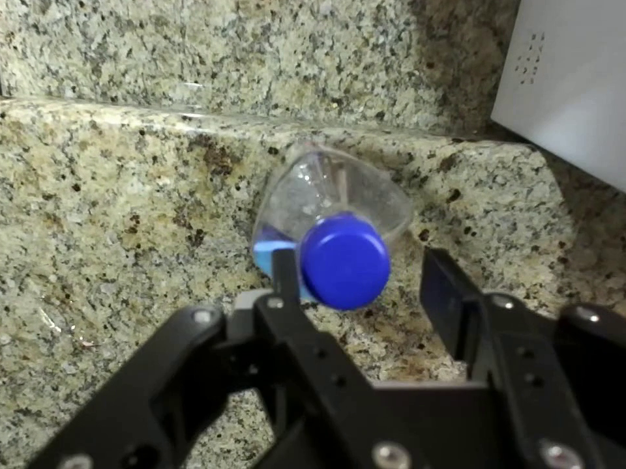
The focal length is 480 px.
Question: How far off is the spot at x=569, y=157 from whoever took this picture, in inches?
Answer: 11.5

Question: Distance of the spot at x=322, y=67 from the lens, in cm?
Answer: 42.5

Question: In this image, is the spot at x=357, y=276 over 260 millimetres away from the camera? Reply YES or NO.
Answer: NO

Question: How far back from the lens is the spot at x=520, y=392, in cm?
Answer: 8.9

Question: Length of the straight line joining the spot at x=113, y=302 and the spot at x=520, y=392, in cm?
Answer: 36.4

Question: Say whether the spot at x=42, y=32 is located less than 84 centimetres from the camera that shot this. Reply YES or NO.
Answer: YES

